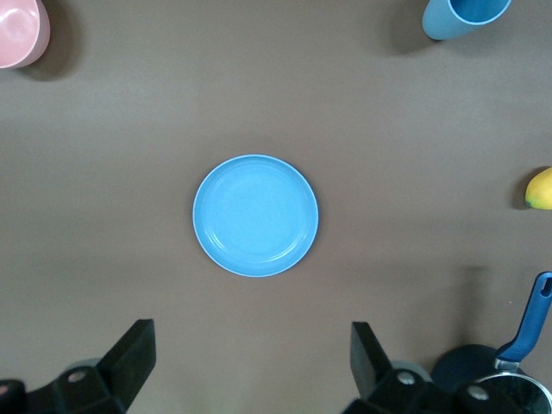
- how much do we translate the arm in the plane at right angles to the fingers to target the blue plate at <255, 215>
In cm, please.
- 2.2 cm left and 0.5 cm up to line up with the blue plate at <255, 215>.
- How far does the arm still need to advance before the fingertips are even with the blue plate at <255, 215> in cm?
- I'd say 38.1 cm.
